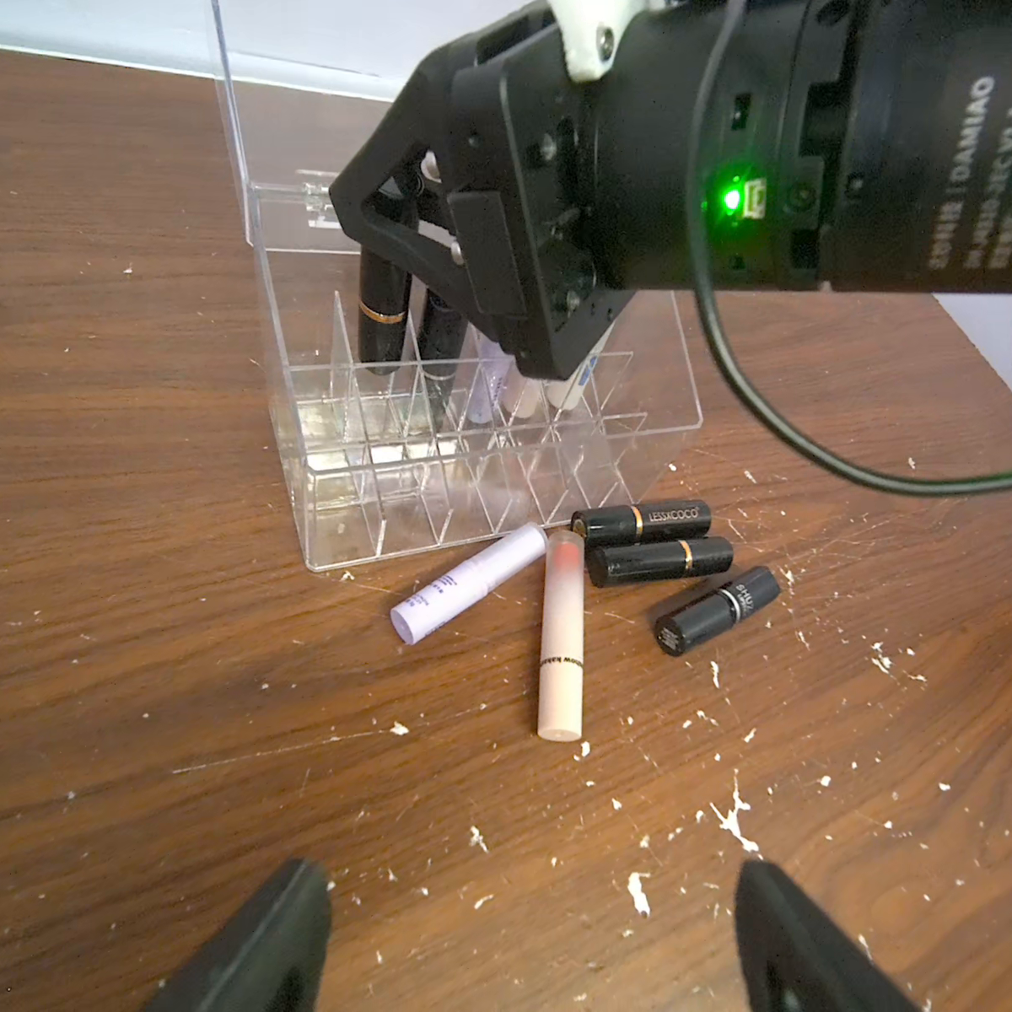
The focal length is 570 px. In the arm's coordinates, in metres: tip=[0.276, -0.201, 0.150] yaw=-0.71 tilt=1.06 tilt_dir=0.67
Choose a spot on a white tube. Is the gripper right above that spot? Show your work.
White tube: pixel (481, 574)
Spot straight below the gripper: (403, 907)
Error right in the picture ≈ 0.018 m
Error up in the picture ≈ 0.120 m
Picture right, in the arm's axes = (cos(yaw), sin(yaw)) = (cos(-0.71), sin(-0.71)) = (0.758, -0.652)
Picture up, in the arm's axes = (-sin(yaw), cos(yaw)) = (0.652, 0.758)
Move = error right × picture right + error up × picture up = 0.018 × (0.758, -0.652) + 0.120 × (0.652, 0.758) = (0.092, 0.079) m
Target = tip + move = (0.276, -0.201) + (0.092, 0.079) = (0.368, -0.122) m
Distance to move = √(0.092² + 0.079²) = 0.121 m
Lined up (within 0.02 m)? 0.121 ≥ 0.02, so no
